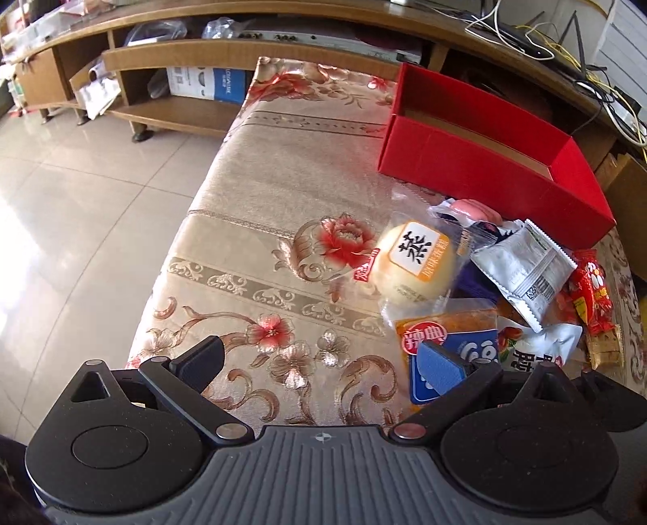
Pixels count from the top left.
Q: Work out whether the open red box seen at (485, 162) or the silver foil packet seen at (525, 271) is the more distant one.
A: It's the open red box.
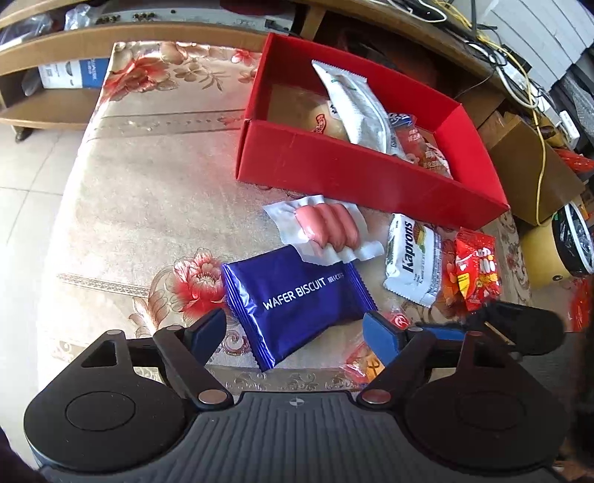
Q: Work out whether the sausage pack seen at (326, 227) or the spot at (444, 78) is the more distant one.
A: It's the spot at (444, 78).
